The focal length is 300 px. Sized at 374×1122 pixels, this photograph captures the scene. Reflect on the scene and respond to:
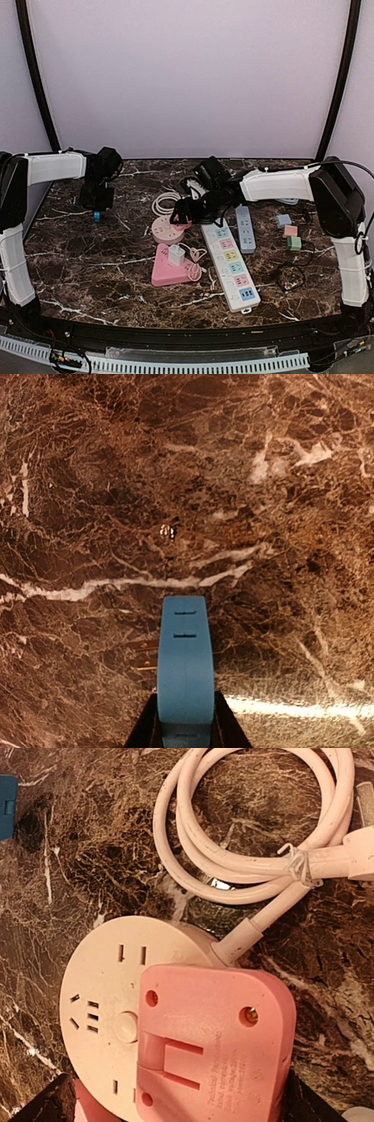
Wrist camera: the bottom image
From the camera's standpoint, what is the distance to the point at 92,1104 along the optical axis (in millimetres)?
145

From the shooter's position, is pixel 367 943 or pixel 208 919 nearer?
pixel 367 943

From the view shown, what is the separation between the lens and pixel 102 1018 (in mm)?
133

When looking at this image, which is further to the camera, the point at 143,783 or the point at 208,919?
the point at 143,783

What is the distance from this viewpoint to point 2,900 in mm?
247

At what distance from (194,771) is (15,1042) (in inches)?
10.17

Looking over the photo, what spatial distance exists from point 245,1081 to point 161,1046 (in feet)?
0.10

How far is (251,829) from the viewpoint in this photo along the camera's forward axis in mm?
133

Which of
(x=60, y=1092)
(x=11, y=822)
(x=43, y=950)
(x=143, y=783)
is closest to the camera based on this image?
(x=60, y=1092)

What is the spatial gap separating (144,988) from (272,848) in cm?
8.4

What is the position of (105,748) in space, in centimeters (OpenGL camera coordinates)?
(-6.1, 14.4, -19.1)

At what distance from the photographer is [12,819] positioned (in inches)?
9.20

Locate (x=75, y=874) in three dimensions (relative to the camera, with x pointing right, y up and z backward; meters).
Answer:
(-0.077, 0.042, -0.192)

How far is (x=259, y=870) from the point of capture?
4.30 inches

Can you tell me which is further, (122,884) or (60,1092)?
(122,884)

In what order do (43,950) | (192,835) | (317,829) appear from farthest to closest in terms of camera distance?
1. (43,950)
2. (192,835)
3. (317,829)

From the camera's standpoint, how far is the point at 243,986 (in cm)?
8.3

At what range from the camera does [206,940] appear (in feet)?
0.41

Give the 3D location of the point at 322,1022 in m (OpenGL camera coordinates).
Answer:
(0.057, -0.037, -0.113)

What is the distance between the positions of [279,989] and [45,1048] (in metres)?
0.20

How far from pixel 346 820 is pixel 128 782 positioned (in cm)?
13.7

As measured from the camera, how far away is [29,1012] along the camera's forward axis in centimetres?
21.3

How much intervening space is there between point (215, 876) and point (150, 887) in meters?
0.04
